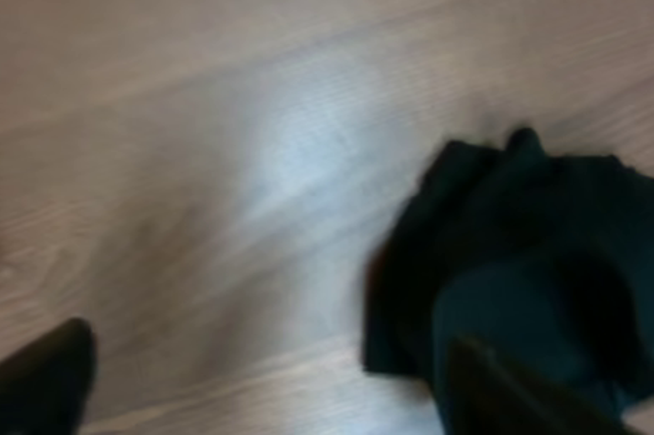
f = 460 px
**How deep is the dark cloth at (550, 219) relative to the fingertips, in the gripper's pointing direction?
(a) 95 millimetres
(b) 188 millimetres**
(b)

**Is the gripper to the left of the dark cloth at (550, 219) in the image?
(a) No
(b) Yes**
(b)

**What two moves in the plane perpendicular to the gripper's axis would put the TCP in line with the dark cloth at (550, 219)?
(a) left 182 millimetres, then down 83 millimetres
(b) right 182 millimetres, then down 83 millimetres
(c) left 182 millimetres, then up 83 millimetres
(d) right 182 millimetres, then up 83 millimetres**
(b)

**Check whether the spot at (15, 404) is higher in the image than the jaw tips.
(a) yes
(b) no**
(b)

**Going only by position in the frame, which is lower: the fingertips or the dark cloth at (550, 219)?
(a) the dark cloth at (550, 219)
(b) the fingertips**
(b)

